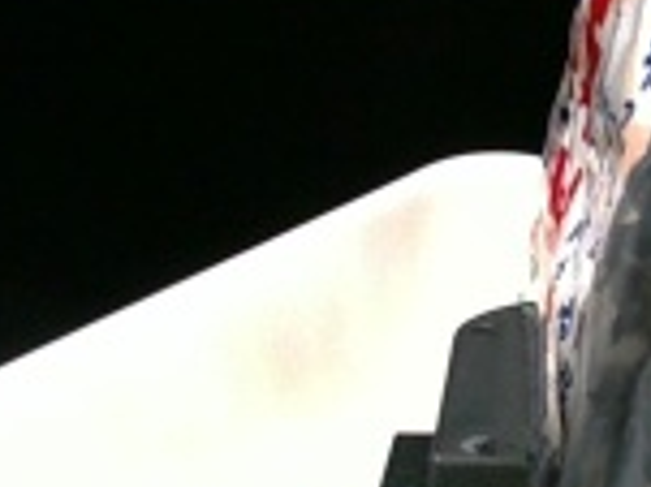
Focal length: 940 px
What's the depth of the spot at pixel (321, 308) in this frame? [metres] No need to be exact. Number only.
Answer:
0.25
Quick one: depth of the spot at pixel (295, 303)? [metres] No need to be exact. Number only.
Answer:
0.24
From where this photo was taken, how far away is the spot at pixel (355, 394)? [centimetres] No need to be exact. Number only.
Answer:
26
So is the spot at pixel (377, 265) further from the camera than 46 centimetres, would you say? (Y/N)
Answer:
N
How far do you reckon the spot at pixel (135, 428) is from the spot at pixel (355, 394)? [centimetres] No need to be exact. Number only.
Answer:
7
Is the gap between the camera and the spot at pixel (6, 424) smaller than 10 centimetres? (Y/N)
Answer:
N
